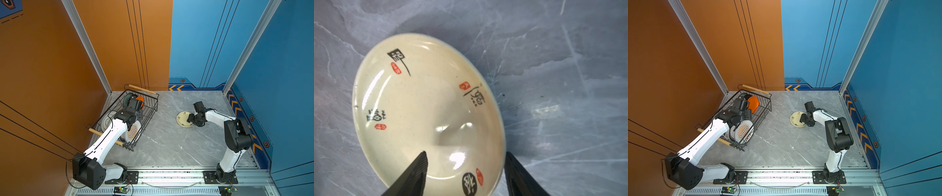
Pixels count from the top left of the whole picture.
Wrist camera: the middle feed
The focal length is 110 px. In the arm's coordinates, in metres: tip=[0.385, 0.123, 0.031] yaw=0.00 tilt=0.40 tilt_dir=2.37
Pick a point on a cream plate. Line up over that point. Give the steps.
Cream plate: pixel (416, 102)
Where the gripper would land: (467, 152)
Error right in the picture: about -0.053 m
Error up in the picture: about 0.041 m
Picture right, in the arm's axes = (cos(yaw), sin(yaw)) = (cos(0.00), sin(0.00)) = (1.000, 0.000)
Picture up, in the arm's axes = (-sin(yaw), cos(yaw)) = (0.000, 1.000)
Move = error right * picture right + error up * picture up = -0.053 * (1.000, 0.000) + 0.041 * (0.000, 1.000) = (-0.053, 0.041) m
Target = tip + move = (0.385, 0.123) + (-0.053, 0.041) = (0.332, 0.164) m
Length of the move = sqrt((-0.053)^2 + 0.041^2) = 0.067 m
Lined up to begin with (within 0.02 m)? 0.067 >= 0.02, so no
